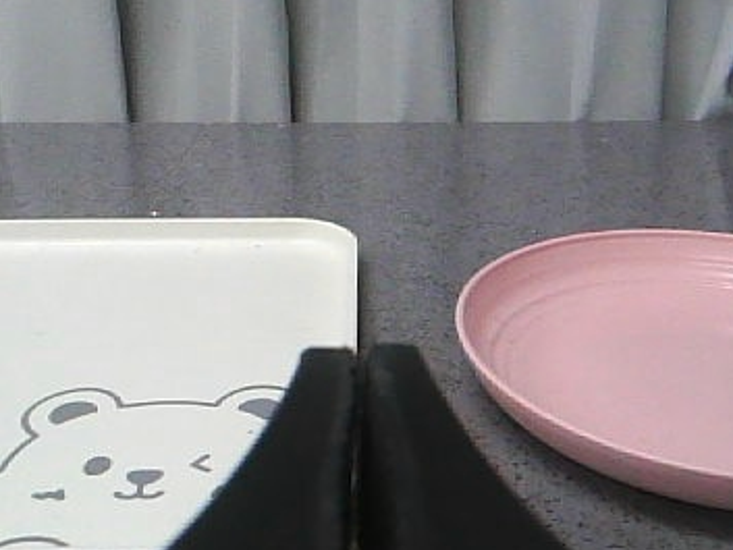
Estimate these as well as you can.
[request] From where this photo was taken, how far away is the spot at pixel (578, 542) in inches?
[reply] 12.8
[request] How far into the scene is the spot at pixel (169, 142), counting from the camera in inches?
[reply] 29.0
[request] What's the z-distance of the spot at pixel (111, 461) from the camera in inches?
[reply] 14.1
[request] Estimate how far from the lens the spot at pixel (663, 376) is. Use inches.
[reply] 15.8
